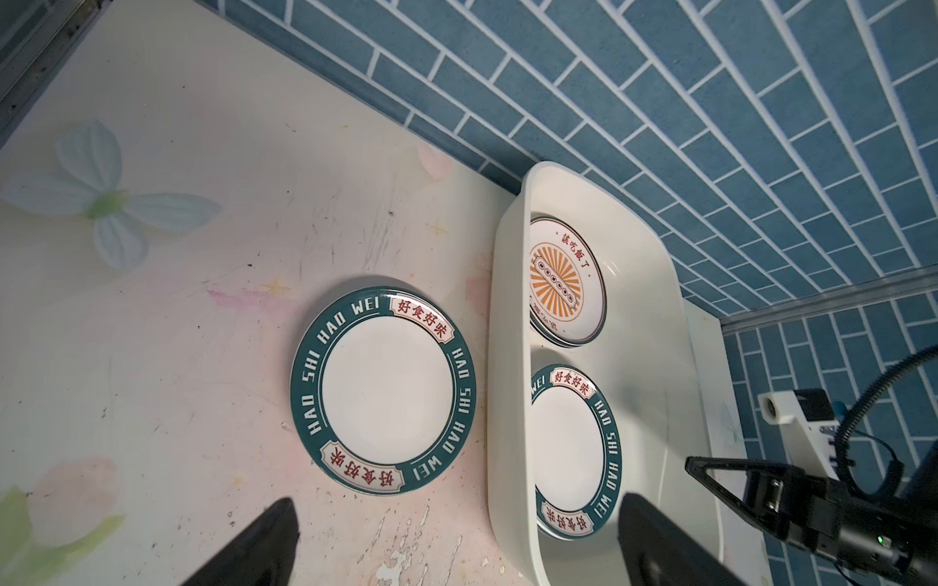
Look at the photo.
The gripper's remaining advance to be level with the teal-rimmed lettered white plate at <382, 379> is 201 mm.
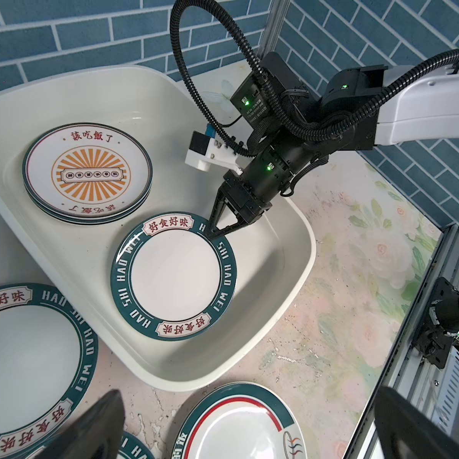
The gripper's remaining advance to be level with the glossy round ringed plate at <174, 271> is 289 mm.
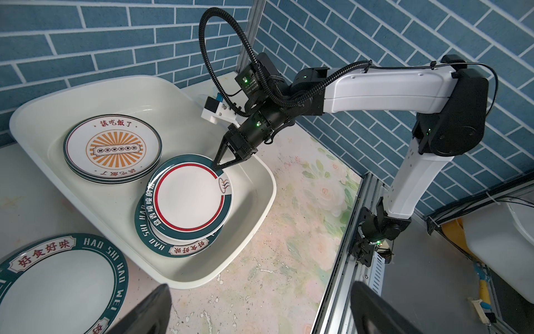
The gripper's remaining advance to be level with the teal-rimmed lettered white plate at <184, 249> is 220 mm.
